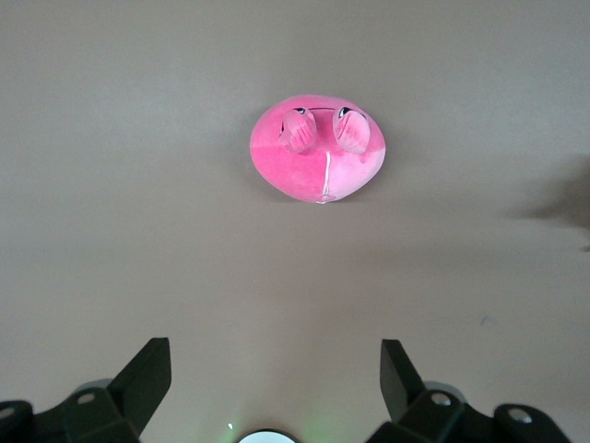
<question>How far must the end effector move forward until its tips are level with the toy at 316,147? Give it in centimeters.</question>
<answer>Approx. 29.1 centimeters.</answer>
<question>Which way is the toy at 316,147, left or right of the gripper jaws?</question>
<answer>Right.</answer>
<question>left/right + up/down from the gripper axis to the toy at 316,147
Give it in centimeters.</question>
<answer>3.3 centimeters right, 13.4 centimeters up.</answer>
